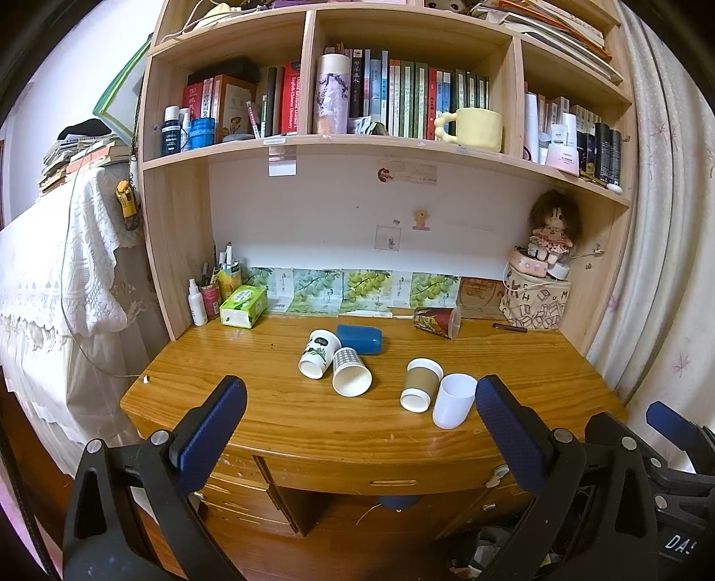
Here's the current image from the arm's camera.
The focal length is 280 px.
| distant one of the spray bottle at (196, 304), the wooden desk at (277, 411) | the spray bottle |
| 3D dist the plain white cup at (453, 401) to the checked paper cup at (351, 372) | 19 centimeters |
| the green tissue box at (243, 306) to point (336, 465) dist | 45 centimeters |
| the plain white cup at (453, 401) vs the brown paper cup at (420, 385) farther | the brown paper cup |
| depth to the checked paper cup at (351, 372) | 48 centimeters |
| distance camera to the red cup at (437, 321) | 65 centimeters |
| the doll at (552, 240) camera distance | 63 centimeters |
